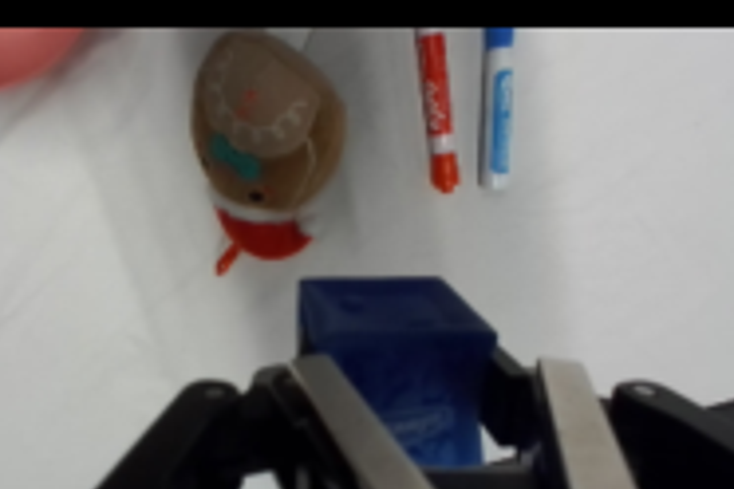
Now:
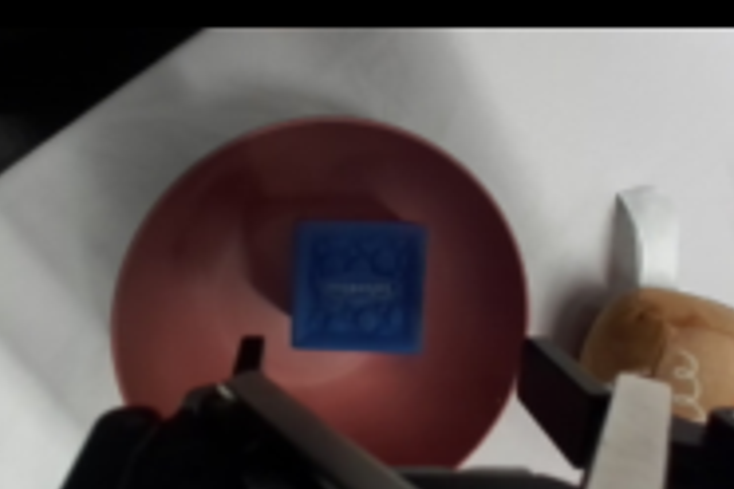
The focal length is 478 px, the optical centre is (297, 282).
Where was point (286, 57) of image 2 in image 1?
out of view
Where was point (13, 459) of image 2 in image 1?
out of view
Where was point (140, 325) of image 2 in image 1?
out of view
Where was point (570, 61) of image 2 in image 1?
out of view
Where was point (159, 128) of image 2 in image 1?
out of view
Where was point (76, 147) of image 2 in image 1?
out of view
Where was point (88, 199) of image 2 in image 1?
out of view
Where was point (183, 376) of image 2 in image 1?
out of view
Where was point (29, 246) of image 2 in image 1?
out of view
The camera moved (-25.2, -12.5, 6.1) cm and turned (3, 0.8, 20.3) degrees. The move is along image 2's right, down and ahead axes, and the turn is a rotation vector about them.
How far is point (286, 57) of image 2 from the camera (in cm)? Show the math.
Match in image 1: out of view, so can't triangulate
Depth ≈ 22.6 cm
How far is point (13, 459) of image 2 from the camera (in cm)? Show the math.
Match in image 1: out of view, so can't triangulate
Depth ≈ 24.4 cm
